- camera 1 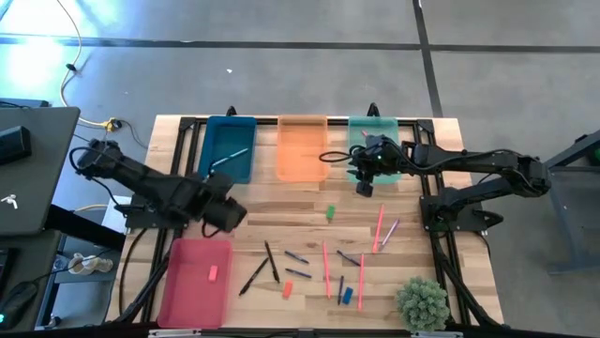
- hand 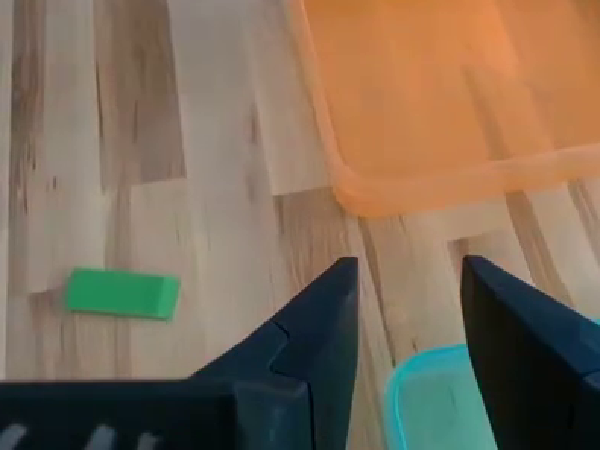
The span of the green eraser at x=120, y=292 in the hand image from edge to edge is 2 cm.
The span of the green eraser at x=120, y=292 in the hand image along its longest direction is 5 cm.
